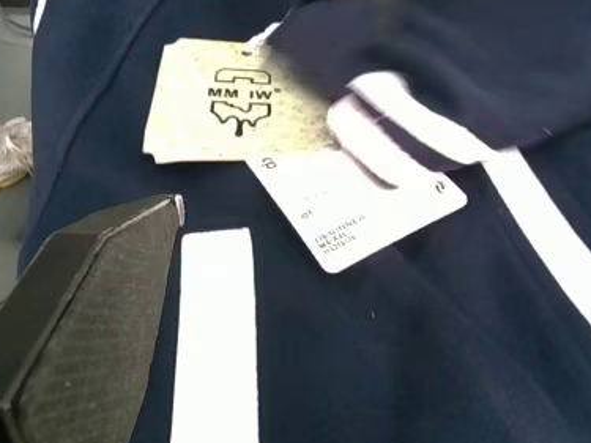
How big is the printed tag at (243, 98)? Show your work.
True span ≈ 6.2 cm
Endpoints: (153, 102), (314, 96)
Span in pixels = √((314 − 153)² + (102 − 96)²) = 161 px
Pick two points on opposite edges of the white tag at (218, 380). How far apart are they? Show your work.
True span ≈ 2.4 cm
Endpoints: (176, 382), (258, 379)
Span in pixels = √((258 − 176)² + (382 − 379)²) = 82 px
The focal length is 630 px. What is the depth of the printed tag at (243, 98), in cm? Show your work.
Depth = focal length × true span / span in pixels = 630 × 6.2 / 161 = 24.3 cm
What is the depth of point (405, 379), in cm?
18.0
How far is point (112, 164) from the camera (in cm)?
23.2
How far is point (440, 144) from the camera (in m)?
0.220
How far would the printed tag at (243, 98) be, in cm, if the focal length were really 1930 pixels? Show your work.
Depth = focal length × true span / span in pixels = 1930 × 6.2 / 161 = 74.3 cm
